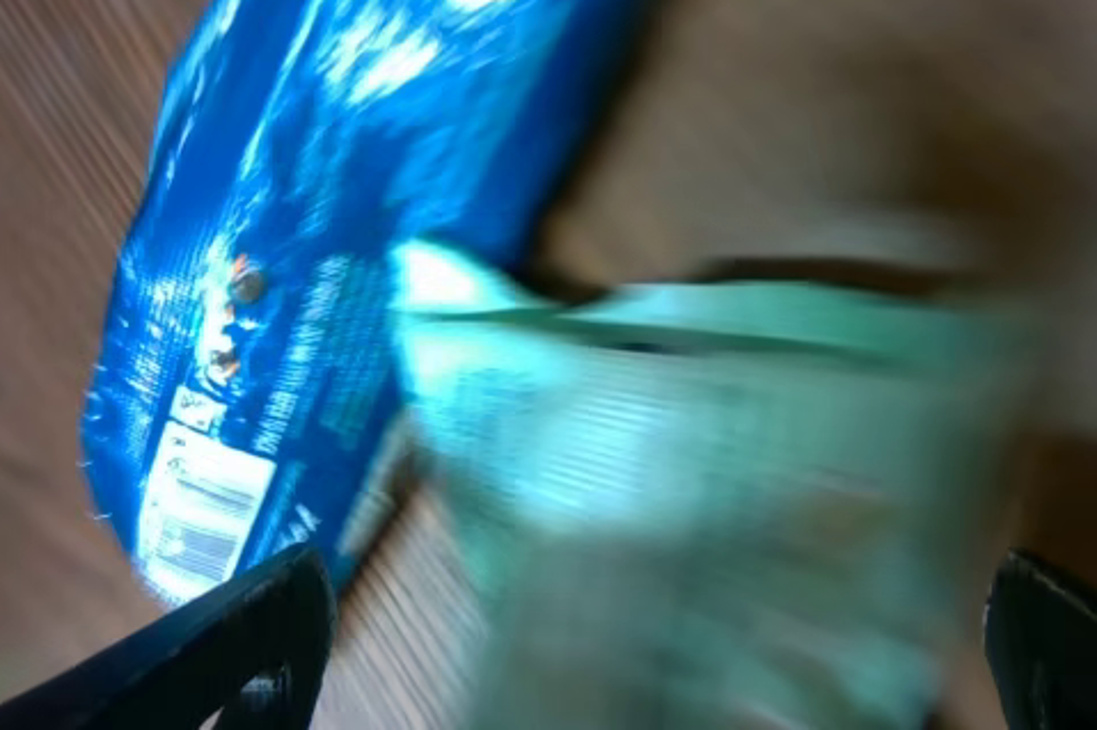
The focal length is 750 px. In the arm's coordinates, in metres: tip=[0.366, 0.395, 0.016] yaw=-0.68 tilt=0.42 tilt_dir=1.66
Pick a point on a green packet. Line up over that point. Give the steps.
Green packet: pixel (715, 445)
Going straight down, the gripper lands at: (700, 516)
Error right in the image ≈ 0.002 m
Error up in the image ≈ 0.012 m
Image right, in the arm's axes = (cos(yaw), sin(yaw)) = (cos(-0.68), sin(-0.68)) = (0.778, -0.629)
Image up, in the arm's axes = (-sin(yaw), cos(yaw)) = (0.629, 0.778)
Move = error right × image right + error up × image up = 0.002 × (0.778, -0.629) + 0.012 × (0.629, 0.778) = (0.009, 0.008) m
Goal = tip + move = (0.366, 0.395) + (0.009, 0.008) = (0.375, 0.403) m
Distance to move = √(0.009² + 0.008²) = 0.012 m
Lined up to begin with (within 0.02 m)? 0.012 < 0.02, so yes
